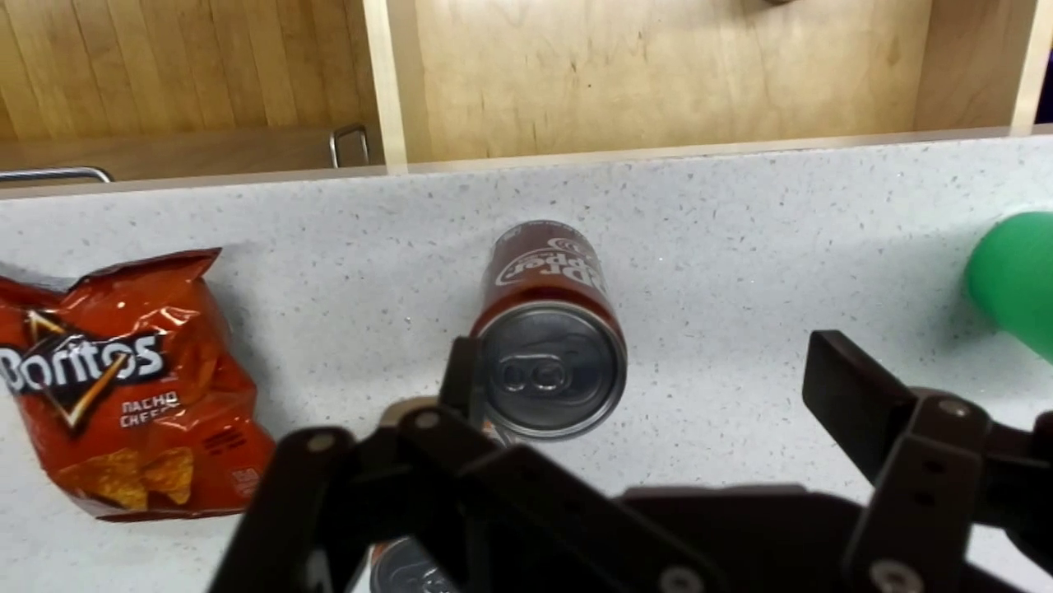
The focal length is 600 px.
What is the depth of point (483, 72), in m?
0.414
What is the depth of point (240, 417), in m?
0.276
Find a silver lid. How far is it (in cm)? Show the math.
Position in the image: (554, 352)
Opposite edges: (552, 301), (558, 438)
Span in the image = sqrt((558 - 552)^2 + (438 - 301)^2) = 137 px
True span: about 4.8 cm
Distance from the camera = focal length * true span / span in the image = 600 * 4.8 / 137 = 21.0 cm
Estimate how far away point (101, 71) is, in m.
1.080
